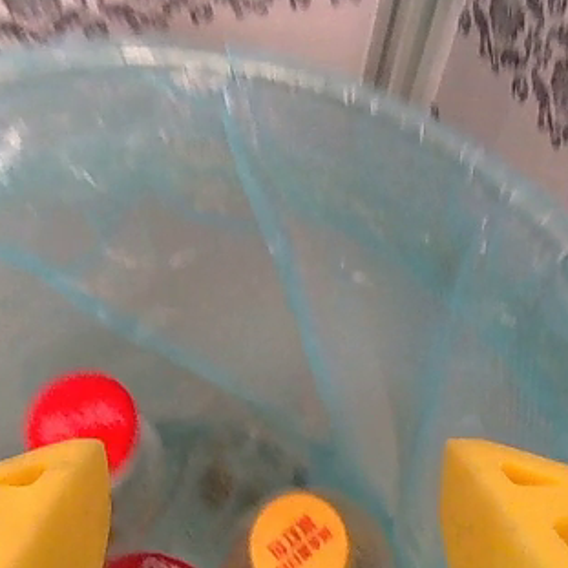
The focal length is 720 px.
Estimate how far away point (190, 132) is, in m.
0.242
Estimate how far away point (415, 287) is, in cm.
24.6
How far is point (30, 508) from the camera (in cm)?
7.2
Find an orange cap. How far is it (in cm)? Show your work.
Pixel: (294, 548)
Opposite edges: (249, 553), (351, 553)
Span in pixels = 351 - 249 = 102 px
Actual span ≈ 2.9 cm
Distance = focal length · actual span / span in pixels = 720 · 2.9 / 102 = 20.5 cm
